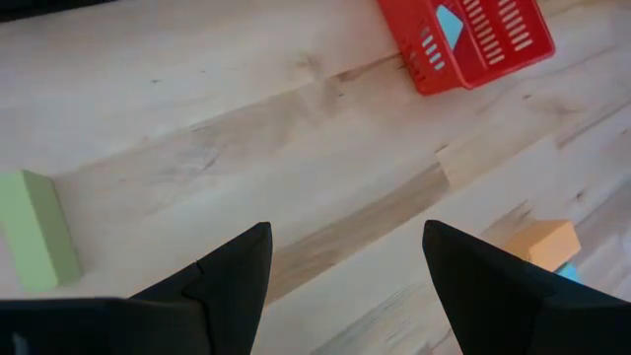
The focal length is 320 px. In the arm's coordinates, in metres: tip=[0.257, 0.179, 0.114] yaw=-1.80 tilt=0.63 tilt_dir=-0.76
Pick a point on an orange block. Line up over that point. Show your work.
Orange block: at (544, 245)
Where the gripper would land: (272, 239)
Error right in the picture ≈ 0.226 m
Error up in the picture ≈ -0.006 m
Picture right, in the arm's axes = (cos(yaw), sin(yaw)) = (cos(-1.80), sin(-1.80)) = (-0.227, -0.974)
Picture up, in the arm's axes = (-sin(yaw), cos(yaw)) = (0.974, -0.227)
Move = error right × picture right + error up × picture up = 0.226 × (-0.227, -0.974) + (-0.006) × (0.974, -0.227) = (-0.057, -0.219) m
New position = tip + move = (0.257, 0.179) + (-0.057, -0.219) = (0.200, -0.040) m
Distance to move = √((-0.057)² + (-0.219)²) = 0.226 m
Lined up already (within 0.02 m)? 0.226 ≥ 0.02, so no
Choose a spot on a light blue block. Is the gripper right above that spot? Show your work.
Light blue block: at (452, 25)
Where the gripper would land: (272, 239)
Error right in the picture ≈ 0.151 m
Error up in the picture ≈ 0.186 m
Picture right, in the arm's axes = (cos(yaw), sin(yaw)) = (cos(-1.80), sin(-1.80)) = (-0.227, -0.974)
Picture up, in the arm's axes = (-sin(yaw), cos(yaw)) = (0.974, -0.227)
Move = error right × picture right + error up × picture up = 0.151 × (-0.227, -0.974) + 0.186 × (0.974, -0.227) = (0.147, -0.189) m
New position = tip + move = (0.257, 0.179) + (0.147, -0.189) = (0.404, -0.010) m
Distance to move = √(0.147² + (-0.189)²) = 0.239 m
Lined up (within 0.02 m)? 0.239 ≥ 0.02, so no
